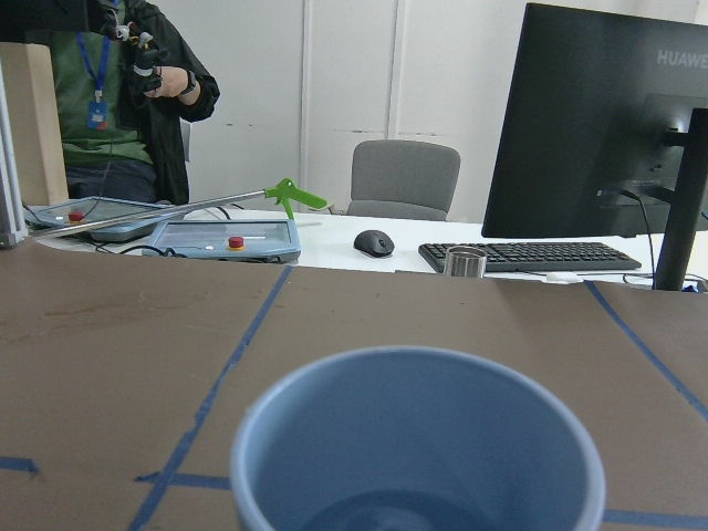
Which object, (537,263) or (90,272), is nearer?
(90,272)

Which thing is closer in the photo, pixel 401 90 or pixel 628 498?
pixel 628 498

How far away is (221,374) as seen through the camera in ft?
1.43

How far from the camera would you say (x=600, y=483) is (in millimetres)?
117

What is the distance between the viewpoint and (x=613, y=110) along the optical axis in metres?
0.71

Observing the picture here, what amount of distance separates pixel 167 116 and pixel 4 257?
1.13m

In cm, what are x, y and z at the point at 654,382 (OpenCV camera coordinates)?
(26.9, 10.6, 45.9)

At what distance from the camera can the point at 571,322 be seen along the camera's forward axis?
1.866ft

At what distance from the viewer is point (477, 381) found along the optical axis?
5.99 inches

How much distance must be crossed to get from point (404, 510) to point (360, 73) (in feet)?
8.04

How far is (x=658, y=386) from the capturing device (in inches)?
17.83

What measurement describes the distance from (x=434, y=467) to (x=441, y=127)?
8.070 ft

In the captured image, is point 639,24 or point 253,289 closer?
point 253,289

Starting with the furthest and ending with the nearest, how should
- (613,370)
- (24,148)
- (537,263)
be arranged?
(24,148) > (537,263) > (613,370)

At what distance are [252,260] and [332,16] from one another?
1.78 meters

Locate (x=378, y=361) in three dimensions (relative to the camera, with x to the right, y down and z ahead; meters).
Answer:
(0.007, 0.029, 0.155)

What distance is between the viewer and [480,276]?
0.71m

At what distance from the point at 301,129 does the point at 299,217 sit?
4.258ft

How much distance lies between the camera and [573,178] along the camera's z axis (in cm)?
73.8

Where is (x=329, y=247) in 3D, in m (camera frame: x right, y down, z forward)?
(-0.057, -0.036, 1.106)

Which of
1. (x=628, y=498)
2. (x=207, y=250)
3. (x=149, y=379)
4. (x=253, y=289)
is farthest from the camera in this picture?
(x=207, y=250)

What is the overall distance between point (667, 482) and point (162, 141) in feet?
5.51

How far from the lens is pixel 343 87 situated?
2427 millimetres
